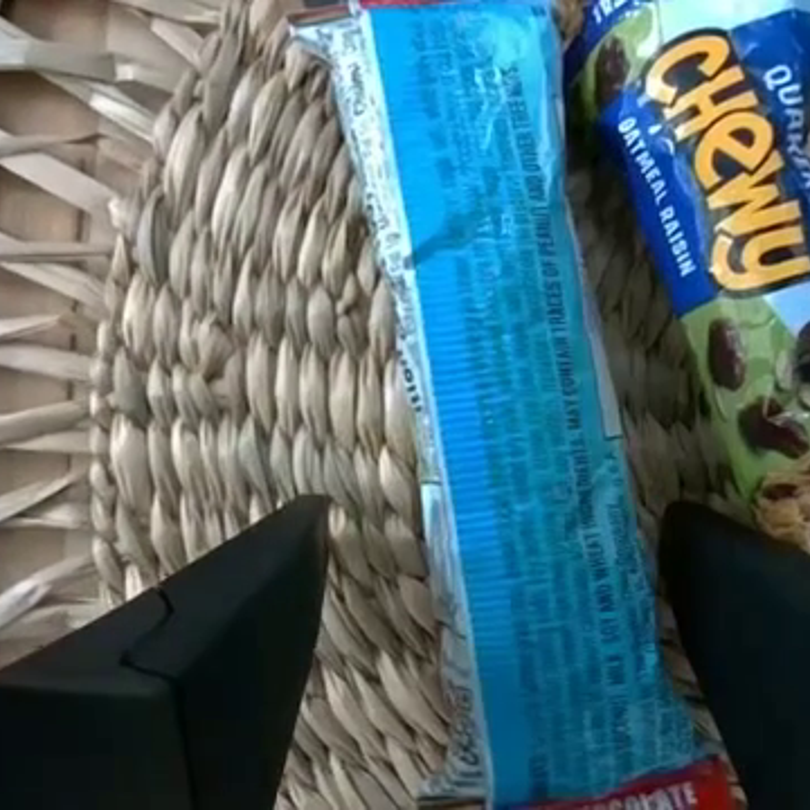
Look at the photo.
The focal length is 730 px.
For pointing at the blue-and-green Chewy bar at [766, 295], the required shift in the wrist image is up.
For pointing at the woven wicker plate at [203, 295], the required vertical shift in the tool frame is up.
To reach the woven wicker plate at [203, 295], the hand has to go left.
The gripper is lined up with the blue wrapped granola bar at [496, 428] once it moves 0.3 centimetres left and 2.1 centimetres up.
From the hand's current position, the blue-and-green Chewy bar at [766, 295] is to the right.
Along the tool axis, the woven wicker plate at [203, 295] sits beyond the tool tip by 2.8 centimetres.
